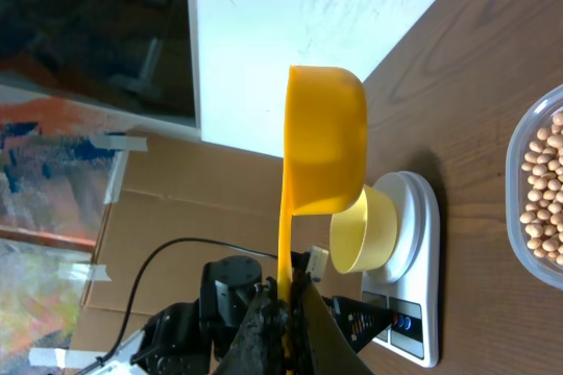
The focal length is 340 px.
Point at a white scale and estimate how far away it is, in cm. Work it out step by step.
Pixel: (400, 284)
Endpoints: (400, 354), (401, 172)
Apparent span = √((401 − 400)² + (354 − 172)²) = 182 px
Physical span ≈ 21.2 cm
Depth = focal length × physical span / apparent span = 340 × 21.2 / 182 = 39.6 cm
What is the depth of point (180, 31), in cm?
126.2
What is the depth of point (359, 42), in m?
0.600
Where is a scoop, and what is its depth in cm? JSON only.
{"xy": [326, 108], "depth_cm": 9.8}
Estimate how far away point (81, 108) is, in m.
1.166
